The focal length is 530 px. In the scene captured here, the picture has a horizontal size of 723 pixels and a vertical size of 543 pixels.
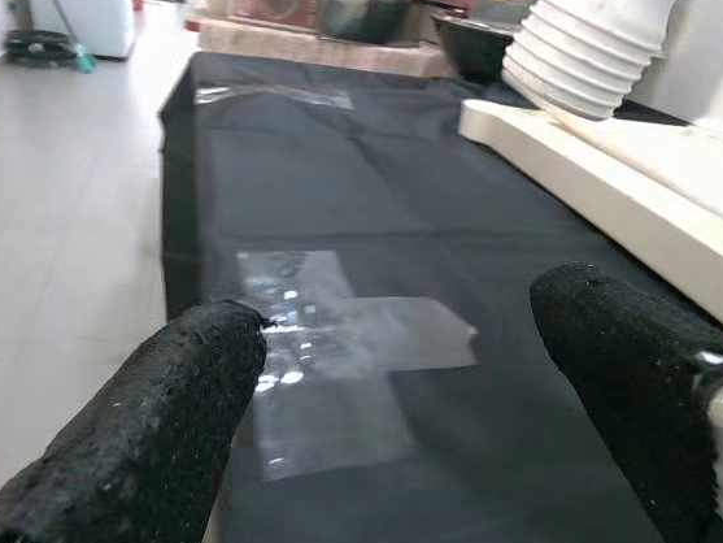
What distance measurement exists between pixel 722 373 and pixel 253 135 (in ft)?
1.540

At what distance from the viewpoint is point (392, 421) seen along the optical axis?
21.6 centimetres

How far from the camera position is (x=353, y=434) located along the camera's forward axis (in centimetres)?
20.8

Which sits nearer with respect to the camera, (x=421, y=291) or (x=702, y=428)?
(x=702, y=428)

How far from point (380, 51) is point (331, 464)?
1100 millimetres

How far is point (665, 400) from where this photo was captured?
6.6 cm

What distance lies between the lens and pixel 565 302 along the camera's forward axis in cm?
9.1

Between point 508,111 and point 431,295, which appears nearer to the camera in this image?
point 431,295

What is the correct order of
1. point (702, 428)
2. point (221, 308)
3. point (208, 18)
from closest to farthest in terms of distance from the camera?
1. point (702, 428)
2. point (221, 308)
3. point (208, 18)

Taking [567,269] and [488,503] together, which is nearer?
[567,269]

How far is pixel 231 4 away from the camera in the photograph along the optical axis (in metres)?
1.096

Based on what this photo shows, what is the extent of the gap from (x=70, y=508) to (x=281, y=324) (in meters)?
0.204

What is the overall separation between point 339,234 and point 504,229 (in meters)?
0.132

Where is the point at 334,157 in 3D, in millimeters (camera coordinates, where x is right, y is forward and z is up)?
(-24, 469, 100)

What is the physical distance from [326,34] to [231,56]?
436 millimetres

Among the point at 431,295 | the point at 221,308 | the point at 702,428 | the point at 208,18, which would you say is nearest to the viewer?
the point at 702,428

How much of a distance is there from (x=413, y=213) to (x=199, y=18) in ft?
2.966

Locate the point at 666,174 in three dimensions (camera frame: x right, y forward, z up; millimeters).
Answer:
(247, 416, 78)

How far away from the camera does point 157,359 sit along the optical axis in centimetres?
7.3

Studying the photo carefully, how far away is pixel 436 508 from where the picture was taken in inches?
7.29

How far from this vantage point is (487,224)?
399 millimetres

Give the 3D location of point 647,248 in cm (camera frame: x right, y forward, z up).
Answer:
(20.3, 36.6, 1.6)

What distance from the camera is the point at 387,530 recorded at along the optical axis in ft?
0.574
